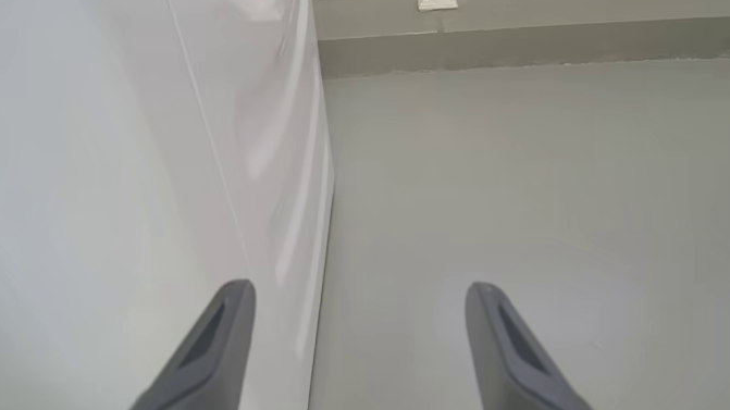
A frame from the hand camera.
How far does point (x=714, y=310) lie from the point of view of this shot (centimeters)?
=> That's 53.7 centimeters.
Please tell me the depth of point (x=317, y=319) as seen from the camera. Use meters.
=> 0.536 meters, roughly.
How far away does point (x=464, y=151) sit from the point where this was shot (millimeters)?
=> It's roughly 778 millimeters from the lens.
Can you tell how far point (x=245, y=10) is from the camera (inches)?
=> About 11.5 inches from the camera.
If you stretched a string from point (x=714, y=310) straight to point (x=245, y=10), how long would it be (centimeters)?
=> Around 52.2 centimeters.
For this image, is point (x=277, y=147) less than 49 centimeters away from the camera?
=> Yes.
